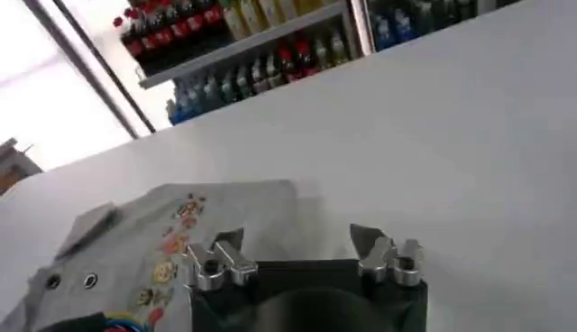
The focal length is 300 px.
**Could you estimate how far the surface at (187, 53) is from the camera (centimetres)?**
121.9 cm

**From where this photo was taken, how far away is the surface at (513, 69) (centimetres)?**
32.8 cm

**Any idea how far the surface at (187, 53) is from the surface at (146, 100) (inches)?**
40.3 in

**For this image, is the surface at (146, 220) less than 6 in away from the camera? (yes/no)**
No

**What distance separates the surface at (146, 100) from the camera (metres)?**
2.060 m

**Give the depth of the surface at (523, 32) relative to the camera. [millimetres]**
379 mm

